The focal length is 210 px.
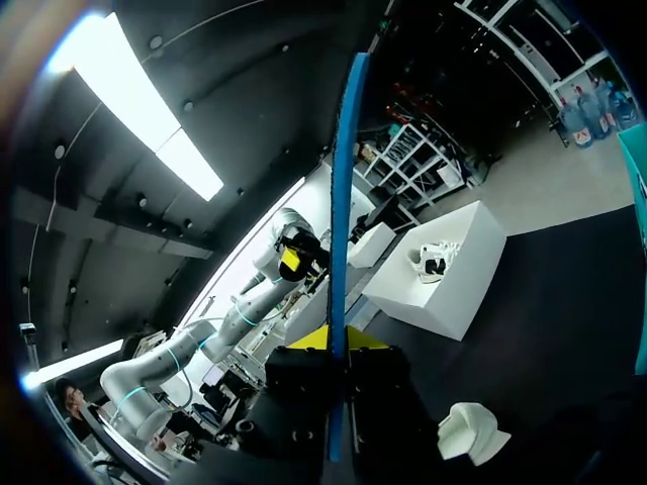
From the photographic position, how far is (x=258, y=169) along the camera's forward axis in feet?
14.13

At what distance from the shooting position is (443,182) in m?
3.71

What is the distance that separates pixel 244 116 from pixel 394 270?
3.33 meters

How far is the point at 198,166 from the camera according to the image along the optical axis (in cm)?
156.3

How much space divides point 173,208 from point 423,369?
3.82m

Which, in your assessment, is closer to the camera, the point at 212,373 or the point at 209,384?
the point at 209,384

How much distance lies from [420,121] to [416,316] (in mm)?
3173

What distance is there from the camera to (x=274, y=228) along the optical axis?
0.57 meters

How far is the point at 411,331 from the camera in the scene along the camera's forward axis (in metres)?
0.55

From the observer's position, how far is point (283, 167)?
4.77 metres

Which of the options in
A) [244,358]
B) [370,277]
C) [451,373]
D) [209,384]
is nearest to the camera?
[451,373]

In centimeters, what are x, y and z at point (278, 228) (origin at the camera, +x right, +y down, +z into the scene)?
(-15.6, -5.1, 53.3)

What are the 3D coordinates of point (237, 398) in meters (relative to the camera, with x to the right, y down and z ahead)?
(-1.029, 1.517, 1.565)

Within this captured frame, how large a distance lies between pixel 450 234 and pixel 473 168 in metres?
2.79

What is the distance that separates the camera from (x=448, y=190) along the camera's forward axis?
3.23 m

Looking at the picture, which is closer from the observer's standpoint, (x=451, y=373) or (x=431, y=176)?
(x=451, y=373)

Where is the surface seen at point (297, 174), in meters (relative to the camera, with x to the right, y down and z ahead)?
(-0.993, -1.792, 4.837)

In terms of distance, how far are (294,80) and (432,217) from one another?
134.67 inches

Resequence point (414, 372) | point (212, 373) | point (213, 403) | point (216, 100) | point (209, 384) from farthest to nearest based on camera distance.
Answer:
point (212, 373), point (209, 384), point (213, 403), point (216, 100), point (414, 372)

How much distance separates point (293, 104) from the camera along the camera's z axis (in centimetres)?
334.1

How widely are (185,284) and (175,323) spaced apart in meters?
1.11

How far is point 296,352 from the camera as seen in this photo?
0.08 metres

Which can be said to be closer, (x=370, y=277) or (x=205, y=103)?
(x=370, y=277)
